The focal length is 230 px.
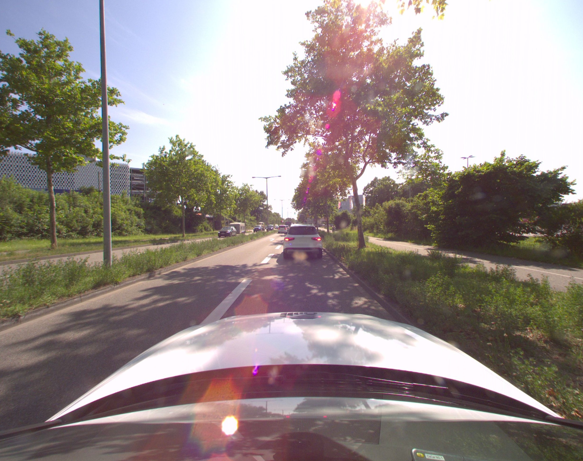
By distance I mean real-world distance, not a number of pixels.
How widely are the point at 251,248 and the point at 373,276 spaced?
10967 mm

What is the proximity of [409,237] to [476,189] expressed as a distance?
30.6 feet

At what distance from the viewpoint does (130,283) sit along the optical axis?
6.16m

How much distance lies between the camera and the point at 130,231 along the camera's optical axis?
33170 millimetres

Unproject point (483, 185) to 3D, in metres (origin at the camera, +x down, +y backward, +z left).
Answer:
(-2.40, -12.29, -10.51)

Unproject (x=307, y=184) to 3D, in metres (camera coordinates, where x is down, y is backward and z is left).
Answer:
(-5.72, -28.57, -2.01)

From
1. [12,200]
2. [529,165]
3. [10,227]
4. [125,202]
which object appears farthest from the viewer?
[125,202]

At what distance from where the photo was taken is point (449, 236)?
45.0 ft

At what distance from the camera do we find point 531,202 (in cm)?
1161

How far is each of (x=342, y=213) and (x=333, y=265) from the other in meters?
51.4

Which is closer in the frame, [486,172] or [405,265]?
[405,265]

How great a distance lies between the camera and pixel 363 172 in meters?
13.7

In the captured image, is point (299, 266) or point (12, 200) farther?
point (12, 200)

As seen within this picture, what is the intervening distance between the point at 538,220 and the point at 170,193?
28218mm

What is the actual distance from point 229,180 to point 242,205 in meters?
17.8

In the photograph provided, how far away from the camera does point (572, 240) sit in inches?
358

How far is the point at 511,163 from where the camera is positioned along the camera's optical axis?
1128cm

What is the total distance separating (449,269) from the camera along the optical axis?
6384 mm

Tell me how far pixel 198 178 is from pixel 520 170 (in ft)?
89.9

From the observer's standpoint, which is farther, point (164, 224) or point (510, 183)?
point (164, 224)

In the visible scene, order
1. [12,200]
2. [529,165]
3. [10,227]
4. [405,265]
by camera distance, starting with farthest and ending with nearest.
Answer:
[12,200] > [10,227] > [529,165] > [405,265]

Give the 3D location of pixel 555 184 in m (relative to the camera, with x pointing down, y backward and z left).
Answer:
(-2.25, -11.08, -13.12)

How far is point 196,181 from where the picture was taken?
27.1 meters
